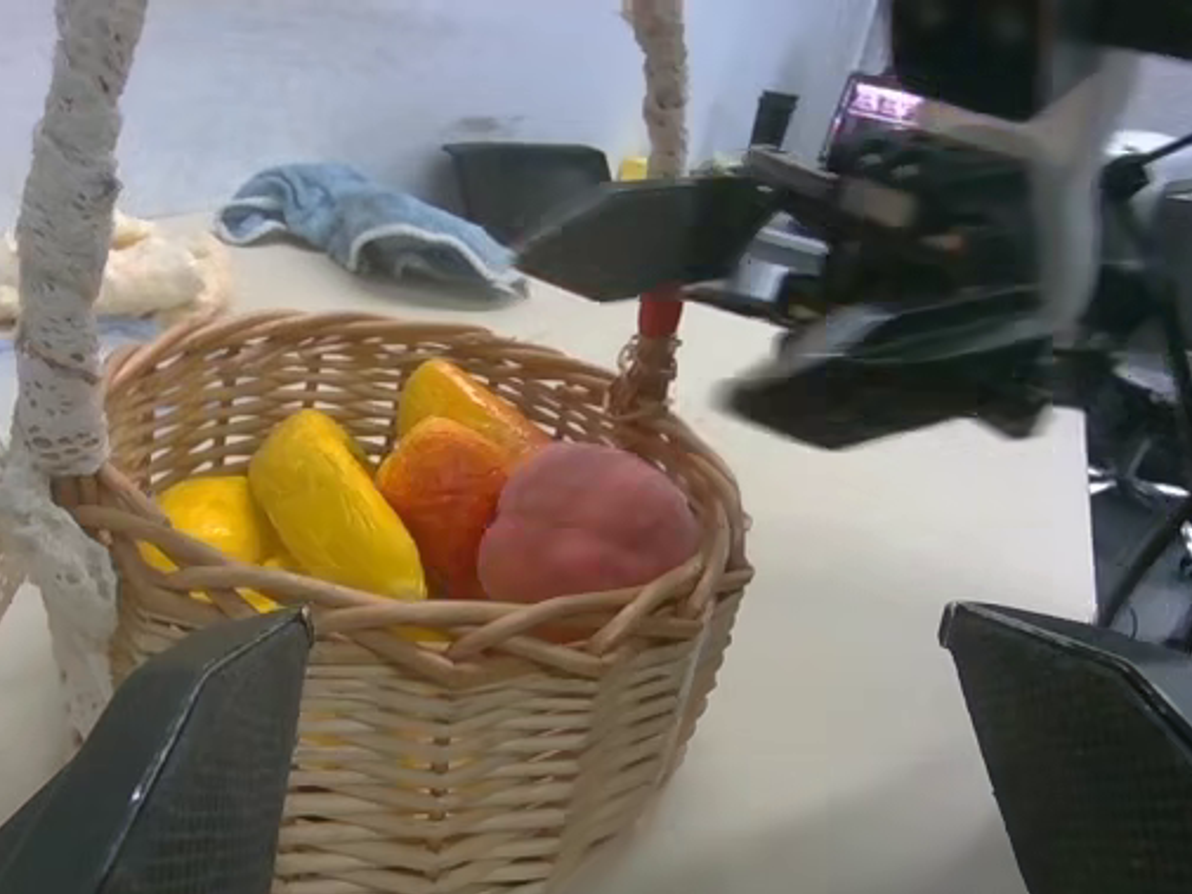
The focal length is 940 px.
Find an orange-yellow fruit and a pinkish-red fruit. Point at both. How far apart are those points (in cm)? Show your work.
Orange-yellow fruit: at (447, 491), depth ~ 29.5 cm
Pinkish-red fruit: at (591, 524), depth ~ 25.6 cm
Gap in the image plane ~ 4.4 cm
Depth gap = 29.5 - 25.6 = 3.9 cm
Total distance = sqrt(gap in the image plane**2 + depth gap**2) = sqrt(4.4**2 + 3.9**2) = 5.9 cm
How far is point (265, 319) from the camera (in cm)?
32.8
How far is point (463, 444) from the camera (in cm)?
29.7
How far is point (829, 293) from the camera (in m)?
0.221
